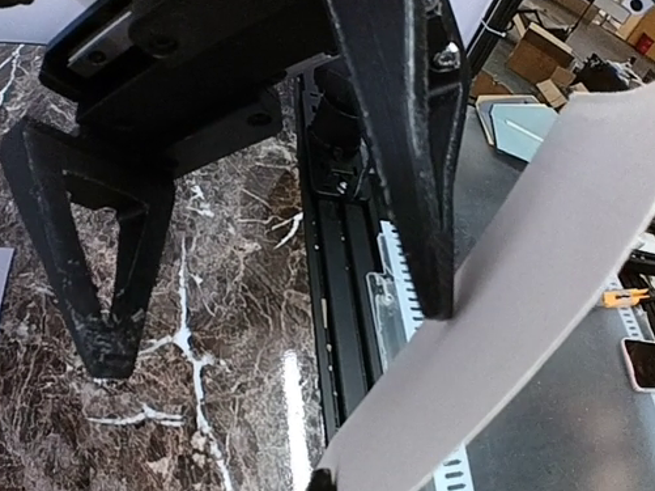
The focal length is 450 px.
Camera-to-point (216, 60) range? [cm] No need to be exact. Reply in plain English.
In camera coordinates, point (216, 60) has a depth of 12 centimeters.

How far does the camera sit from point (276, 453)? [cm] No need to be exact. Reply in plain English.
The estimated depth of point (276, 453) from the camera is 31 centimeters.

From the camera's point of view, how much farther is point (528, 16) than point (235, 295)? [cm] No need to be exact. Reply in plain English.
The depth offset of point (528, 16) relative to point (235, 295) is 294 centimeters.

